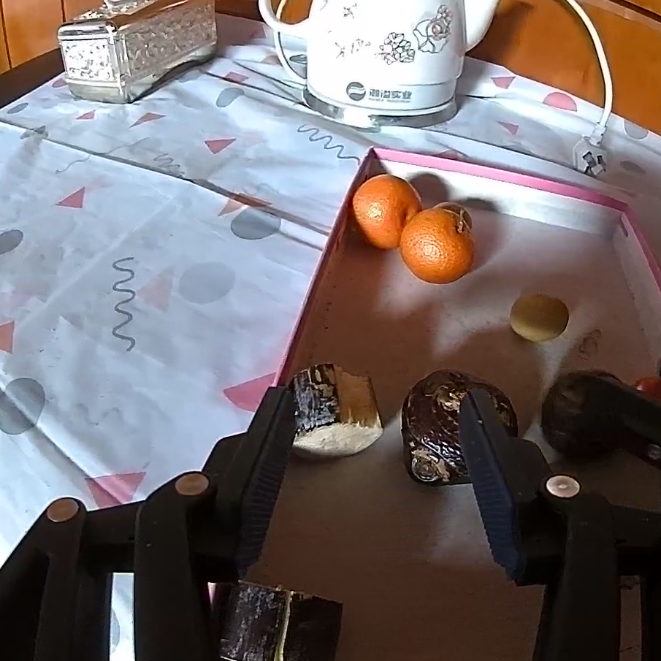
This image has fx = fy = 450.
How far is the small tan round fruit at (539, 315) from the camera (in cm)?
21.1
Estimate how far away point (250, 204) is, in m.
0.275
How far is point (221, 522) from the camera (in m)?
0.068
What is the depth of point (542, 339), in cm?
20.3
